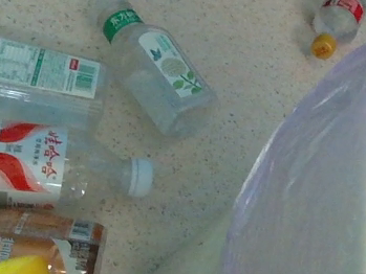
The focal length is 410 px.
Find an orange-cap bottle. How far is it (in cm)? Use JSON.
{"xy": [340, 15], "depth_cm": 53.4}
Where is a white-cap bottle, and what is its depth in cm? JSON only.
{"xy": [48, 168], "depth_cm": 28.9}
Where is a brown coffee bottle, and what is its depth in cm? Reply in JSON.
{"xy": [6, 241], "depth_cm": 26.4}
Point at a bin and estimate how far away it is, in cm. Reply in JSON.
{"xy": [363, 195], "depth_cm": 7.7}
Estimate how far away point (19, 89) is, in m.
0.31
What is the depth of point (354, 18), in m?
0.54
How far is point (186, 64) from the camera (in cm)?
37.9
